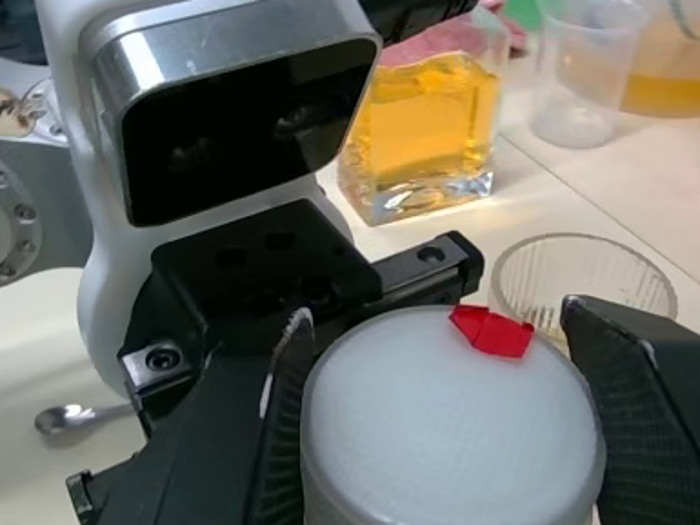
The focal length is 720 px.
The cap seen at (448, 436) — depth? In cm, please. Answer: 8.1cm from the camera.
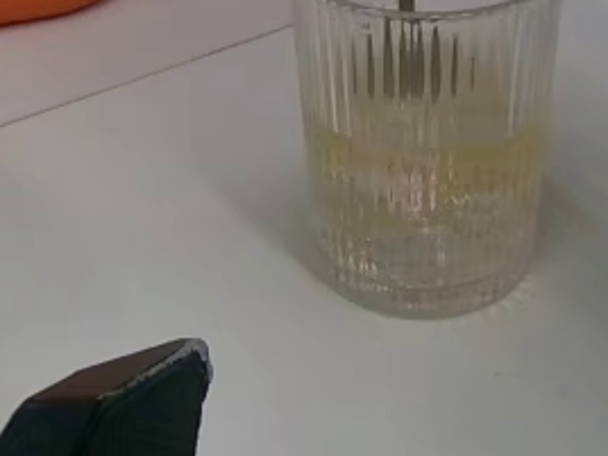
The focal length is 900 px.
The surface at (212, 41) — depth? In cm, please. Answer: 40.5cm from the camera.
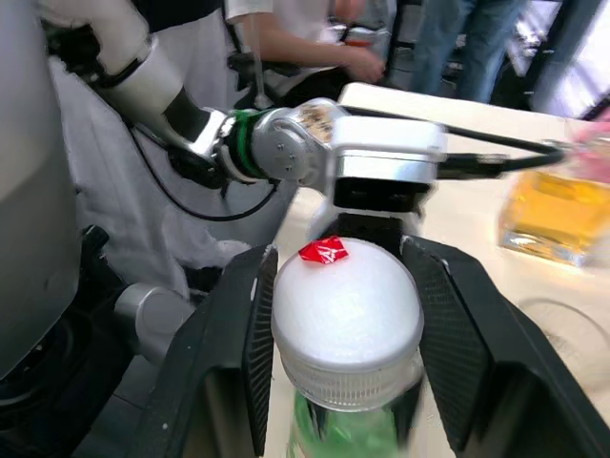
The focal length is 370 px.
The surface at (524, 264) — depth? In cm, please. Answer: 40.2cm from the camera.
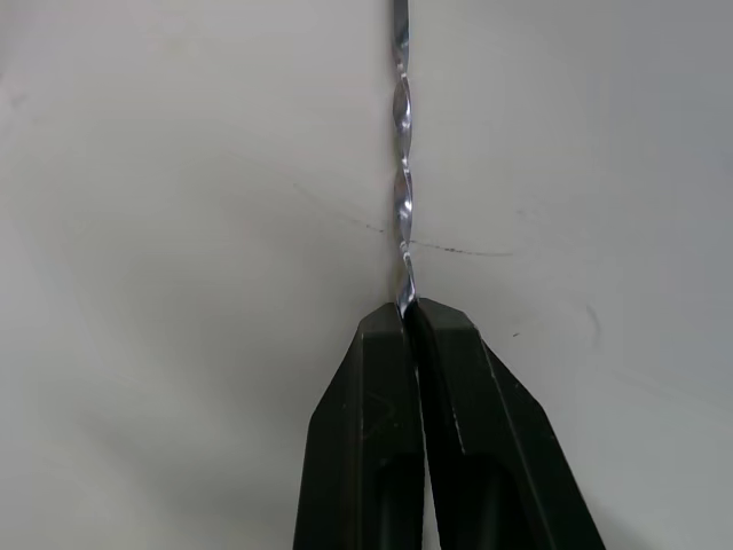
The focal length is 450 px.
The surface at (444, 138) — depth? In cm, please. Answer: 10.0cm from the camera.
